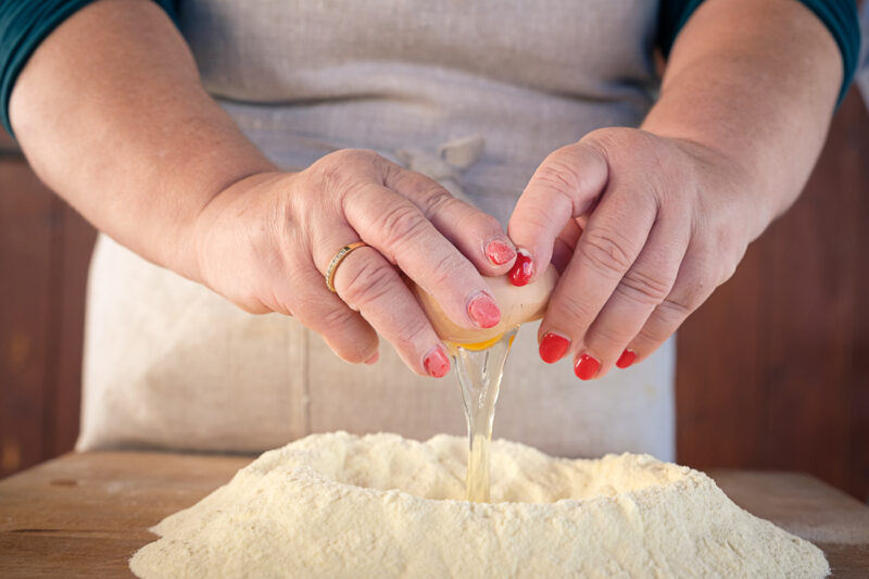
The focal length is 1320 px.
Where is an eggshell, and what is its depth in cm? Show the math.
Location: (504, 299)
Opposite edges: (431, 323), (554, 288)
Size in the image = √((554 − 431)² + (323 − 288)²) = 128 px
Real size ≈ 5.4 cm
Depth = focal length × real size ÷ size in the image = 1320 × 5.4 ÷ 128 = 55.7 cm
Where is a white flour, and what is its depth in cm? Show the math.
Location: (456, 536)
Opposite edges: (158, 525), (820, 552)
Size in the image = √((820 − 158)² + (552 − 525)²) = 663 px
Real size ≈ 28.4 cm
Depth = focal length × real size ÷ size in the image = 1320 × 28.4 ÷ 663 = 56.5 cm
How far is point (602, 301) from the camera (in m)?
0.56
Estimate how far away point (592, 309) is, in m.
0.57
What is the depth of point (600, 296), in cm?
56.3
